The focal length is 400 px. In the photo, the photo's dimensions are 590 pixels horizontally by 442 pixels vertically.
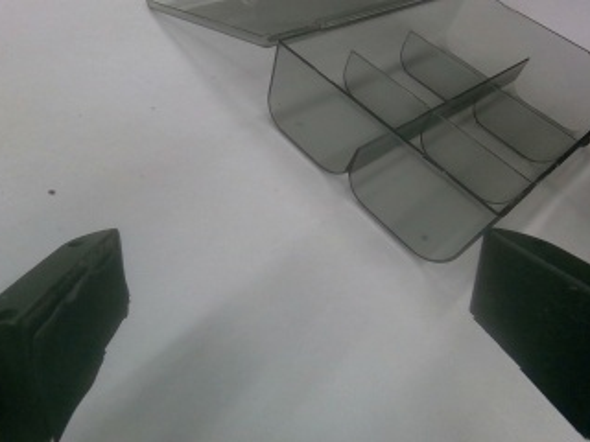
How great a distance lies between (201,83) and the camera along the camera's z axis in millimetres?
222

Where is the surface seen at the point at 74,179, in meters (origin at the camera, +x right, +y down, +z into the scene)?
(-0.095, -0.018, 0.163)

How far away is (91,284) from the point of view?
72 mm

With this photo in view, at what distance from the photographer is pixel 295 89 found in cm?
18.9

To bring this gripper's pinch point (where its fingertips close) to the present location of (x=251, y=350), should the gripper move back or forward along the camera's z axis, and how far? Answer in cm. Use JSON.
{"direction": "forward", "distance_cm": 2.6}

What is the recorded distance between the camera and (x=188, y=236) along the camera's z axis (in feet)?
0.529

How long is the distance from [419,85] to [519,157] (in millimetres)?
77

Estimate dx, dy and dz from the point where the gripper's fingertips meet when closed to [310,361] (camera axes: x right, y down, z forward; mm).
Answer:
(6, 43, 30)

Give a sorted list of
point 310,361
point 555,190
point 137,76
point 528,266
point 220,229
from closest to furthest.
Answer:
point 528,266
point 310,361
point 220,229
point 137,76
point 555,190

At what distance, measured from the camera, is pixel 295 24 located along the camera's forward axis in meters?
0.201

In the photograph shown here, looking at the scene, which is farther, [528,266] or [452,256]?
[452,256]

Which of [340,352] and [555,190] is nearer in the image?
[340,352]

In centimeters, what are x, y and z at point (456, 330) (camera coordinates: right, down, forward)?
(6.4, 4.4, 16.7)

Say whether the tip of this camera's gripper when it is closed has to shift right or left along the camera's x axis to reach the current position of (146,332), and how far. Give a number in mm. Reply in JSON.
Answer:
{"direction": "left", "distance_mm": 51}

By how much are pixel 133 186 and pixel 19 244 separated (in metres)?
0.049

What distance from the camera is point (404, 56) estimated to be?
27.4cm

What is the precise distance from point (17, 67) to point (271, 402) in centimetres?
20.6

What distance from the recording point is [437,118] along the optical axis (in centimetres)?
21.2

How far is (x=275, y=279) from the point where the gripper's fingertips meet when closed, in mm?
49

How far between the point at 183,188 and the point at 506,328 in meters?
0.135

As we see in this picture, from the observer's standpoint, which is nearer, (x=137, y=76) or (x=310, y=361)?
(x=310, y=361)

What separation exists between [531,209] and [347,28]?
0.454 feet

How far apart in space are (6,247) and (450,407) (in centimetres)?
17.2

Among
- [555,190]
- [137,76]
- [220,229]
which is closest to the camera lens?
[220,229]

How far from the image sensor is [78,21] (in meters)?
0.231

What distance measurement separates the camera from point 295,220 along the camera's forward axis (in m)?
0.181

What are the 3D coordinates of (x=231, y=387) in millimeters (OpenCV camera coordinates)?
(-21, 55, 131)
